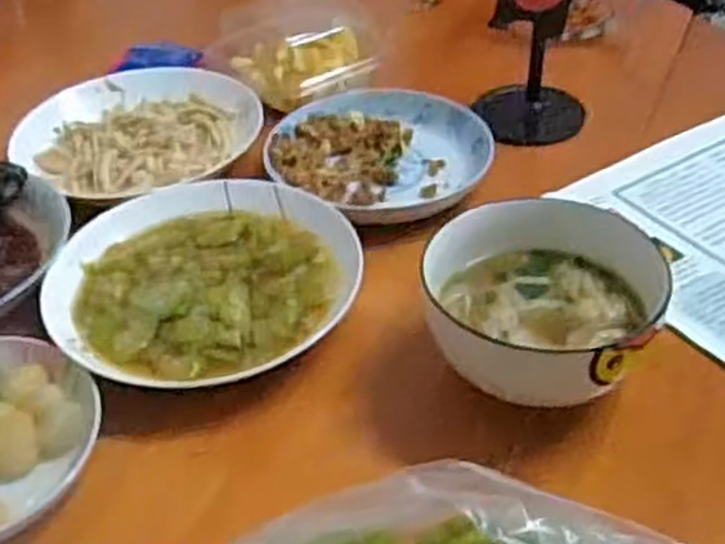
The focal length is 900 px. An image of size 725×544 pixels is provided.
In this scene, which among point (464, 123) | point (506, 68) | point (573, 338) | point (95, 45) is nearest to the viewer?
point (573, 338)

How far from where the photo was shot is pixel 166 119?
2.522 feet

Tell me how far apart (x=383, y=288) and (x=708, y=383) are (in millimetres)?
209

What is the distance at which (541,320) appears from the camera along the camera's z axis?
1.721 ft

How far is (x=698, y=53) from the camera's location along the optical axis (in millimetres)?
878

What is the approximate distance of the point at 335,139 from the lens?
73.9cm

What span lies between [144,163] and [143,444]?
282 millimetres

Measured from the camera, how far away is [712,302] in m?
0.599

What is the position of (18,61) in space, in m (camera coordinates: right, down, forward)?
(-0.401, -0.245, 1.040)

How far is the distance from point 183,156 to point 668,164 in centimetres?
38.8

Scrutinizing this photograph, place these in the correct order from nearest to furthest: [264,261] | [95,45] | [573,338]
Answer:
[573,338] → [264,261] → [95,45]

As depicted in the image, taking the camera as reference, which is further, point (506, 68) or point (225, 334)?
point (506, 68)

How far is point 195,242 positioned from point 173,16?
0.564m

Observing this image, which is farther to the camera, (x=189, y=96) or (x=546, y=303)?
(x=189, y=96)

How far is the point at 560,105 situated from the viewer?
79.5 cm

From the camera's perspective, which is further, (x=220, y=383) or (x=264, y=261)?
(x=264, y=261)

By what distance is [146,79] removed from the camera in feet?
2.647

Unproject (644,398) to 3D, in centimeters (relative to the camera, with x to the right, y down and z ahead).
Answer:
(16.4, 7.4, 53.1)

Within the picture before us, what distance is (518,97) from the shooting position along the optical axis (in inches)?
31.84

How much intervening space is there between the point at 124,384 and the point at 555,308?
0.847ft

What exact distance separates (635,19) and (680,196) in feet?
0.955

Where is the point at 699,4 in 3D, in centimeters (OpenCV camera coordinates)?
(96.2, -76.2, 260.7)

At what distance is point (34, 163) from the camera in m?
0.729
